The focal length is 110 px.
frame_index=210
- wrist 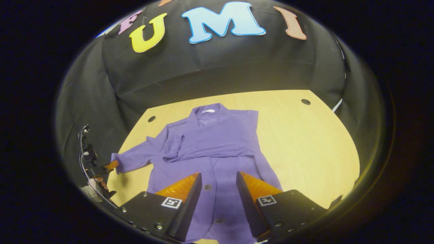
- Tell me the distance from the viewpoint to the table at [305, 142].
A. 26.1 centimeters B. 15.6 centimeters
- A
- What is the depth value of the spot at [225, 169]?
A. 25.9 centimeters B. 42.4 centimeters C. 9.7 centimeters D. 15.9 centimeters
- A
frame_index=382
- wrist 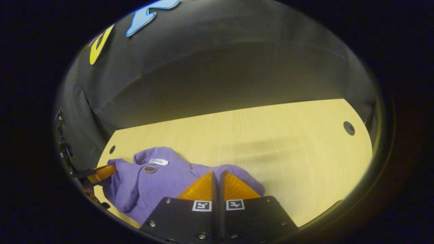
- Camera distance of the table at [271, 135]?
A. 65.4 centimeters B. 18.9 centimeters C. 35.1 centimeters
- B
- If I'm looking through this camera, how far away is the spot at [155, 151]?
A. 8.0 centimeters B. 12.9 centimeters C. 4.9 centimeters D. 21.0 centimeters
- D
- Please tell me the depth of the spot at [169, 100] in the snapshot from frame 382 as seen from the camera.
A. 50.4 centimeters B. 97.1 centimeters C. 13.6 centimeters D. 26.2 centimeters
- D
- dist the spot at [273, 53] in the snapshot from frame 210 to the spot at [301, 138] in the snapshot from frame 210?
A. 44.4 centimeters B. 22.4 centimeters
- A
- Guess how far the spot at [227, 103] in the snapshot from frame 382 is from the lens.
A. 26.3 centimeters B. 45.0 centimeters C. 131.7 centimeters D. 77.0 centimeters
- A
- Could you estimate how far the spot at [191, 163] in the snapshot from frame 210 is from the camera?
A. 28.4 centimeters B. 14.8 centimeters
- A
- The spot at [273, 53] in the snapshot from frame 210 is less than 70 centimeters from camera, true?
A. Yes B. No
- A
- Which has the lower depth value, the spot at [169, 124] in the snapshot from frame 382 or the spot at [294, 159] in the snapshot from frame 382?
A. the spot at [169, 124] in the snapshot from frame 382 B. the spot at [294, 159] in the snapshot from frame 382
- B
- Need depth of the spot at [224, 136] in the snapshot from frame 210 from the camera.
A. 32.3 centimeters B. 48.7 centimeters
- A
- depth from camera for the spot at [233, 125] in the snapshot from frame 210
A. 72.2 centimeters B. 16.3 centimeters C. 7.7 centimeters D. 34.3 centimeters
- D
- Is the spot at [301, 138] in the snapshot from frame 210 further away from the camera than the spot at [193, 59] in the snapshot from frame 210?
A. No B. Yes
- A
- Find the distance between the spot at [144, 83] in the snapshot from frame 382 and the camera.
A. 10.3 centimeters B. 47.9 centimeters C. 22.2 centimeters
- C
